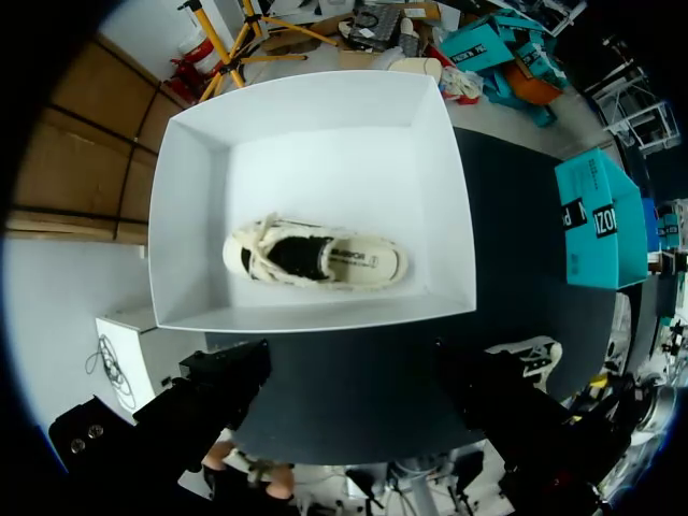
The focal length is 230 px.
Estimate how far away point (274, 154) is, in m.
0.34
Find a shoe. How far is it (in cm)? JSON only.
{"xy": [273, 249], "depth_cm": 28.9}
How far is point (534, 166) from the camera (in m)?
0.35
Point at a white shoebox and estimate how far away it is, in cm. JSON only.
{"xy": [352, 149], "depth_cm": 34.0}
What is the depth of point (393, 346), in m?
0.34
